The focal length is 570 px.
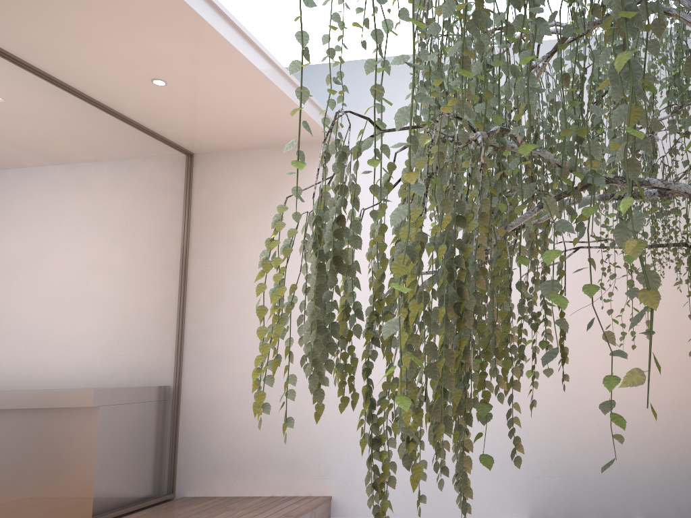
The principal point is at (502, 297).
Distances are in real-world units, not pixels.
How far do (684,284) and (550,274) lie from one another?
86 centimetres

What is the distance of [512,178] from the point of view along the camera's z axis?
1867mm

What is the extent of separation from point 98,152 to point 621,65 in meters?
3.81

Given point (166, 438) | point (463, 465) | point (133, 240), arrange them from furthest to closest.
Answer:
point (166, 438)
point (133, 240)
point (463, 465)

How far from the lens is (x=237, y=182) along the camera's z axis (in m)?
4.13

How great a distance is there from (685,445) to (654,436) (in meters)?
0.19

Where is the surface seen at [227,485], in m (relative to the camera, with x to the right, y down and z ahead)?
(-1.87, 1.28, 3.87)

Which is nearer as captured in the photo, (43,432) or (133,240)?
(43,432)

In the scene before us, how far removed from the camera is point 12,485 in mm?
2803

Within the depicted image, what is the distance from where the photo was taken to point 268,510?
3.42 metres

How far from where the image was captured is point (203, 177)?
13.7ft

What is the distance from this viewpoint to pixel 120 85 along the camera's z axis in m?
3.20

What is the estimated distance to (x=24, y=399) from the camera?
9.44ft

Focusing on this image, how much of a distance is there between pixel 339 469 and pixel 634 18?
11.8 ft

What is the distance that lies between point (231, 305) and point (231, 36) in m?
1.89

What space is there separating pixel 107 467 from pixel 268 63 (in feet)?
8.30

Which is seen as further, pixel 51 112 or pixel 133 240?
pixel 133 240

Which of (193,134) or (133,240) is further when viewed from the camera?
(193,134)

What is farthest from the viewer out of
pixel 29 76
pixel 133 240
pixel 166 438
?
pixel 166 438

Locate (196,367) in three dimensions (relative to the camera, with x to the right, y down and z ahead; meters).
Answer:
(-2.17, 0.50, 4.00)

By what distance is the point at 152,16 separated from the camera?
2595mm

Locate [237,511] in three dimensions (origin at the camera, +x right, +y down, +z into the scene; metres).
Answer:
(-1.59, 1.30, 3.43)

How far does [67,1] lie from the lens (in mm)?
2471
